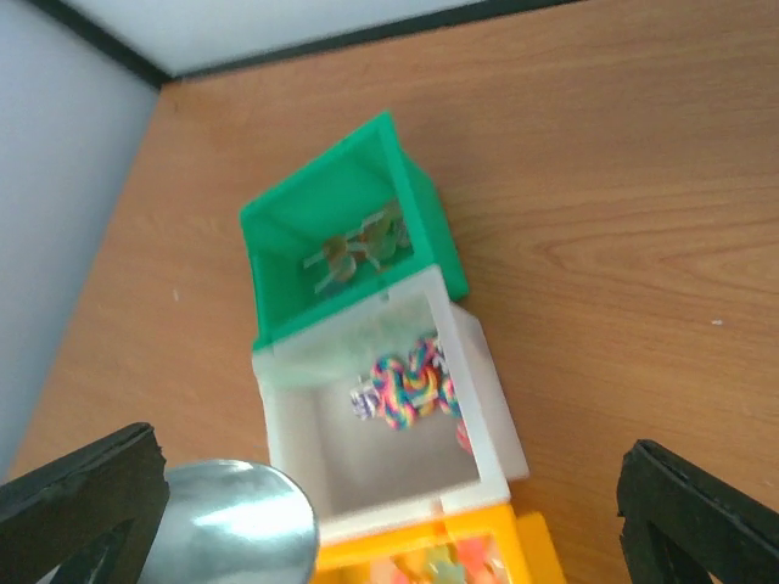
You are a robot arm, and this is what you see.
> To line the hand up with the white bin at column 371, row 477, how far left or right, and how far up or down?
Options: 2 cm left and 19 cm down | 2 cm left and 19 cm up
2 cm left and 19 cm down
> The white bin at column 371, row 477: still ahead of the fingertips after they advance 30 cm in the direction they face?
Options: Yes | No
No
